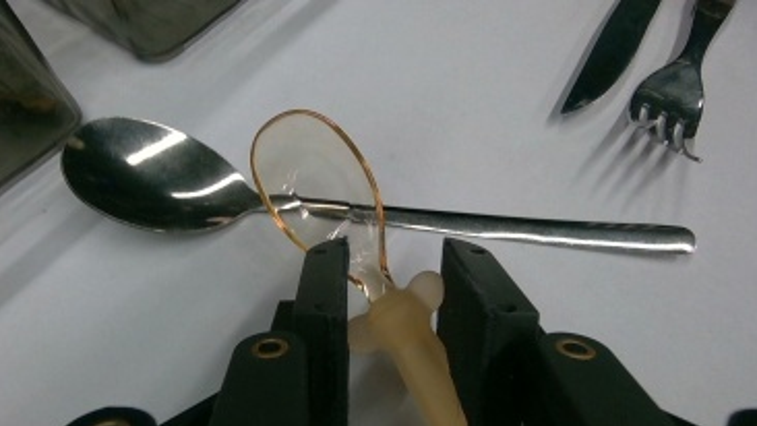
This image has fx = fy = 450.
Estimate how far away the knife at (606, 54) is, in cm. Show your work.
True span ≈ 1.4 cm
Opposite edges: (594, 48), (627, 65)
Span in pixels = √((627 − 594)² + (65 − 48)²) = 37 px
Depth = focal length × true span / span in pixels = 450 × 1.4 / 37 = 17.0 cm
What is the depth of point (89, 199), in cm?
12.0
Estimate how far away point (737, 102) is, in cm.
16.7
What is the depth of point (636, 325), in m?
0.128
